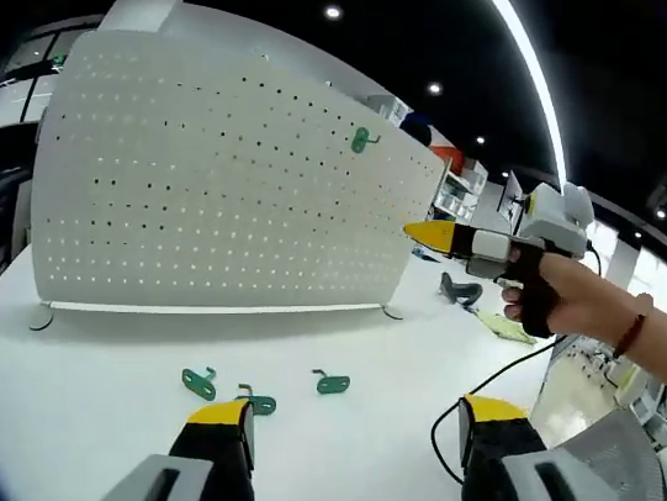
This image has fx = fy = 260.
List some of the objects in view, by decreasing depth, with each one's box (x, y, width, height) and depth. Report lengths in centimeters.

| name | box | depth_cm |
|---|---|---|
| yellow-green cloth | [476, 311, 60, 33] | 78.0 |
| green metal hook | [351, 127, 30, 27] | 37.3 |
| green metal hook | [312, 369, 38, 26] | 29.5 |
| green metal hook | [235, 384, 41, 32] | 23.0 |
| green metal hook | [181, 366, 35, 35] | 21.7 |

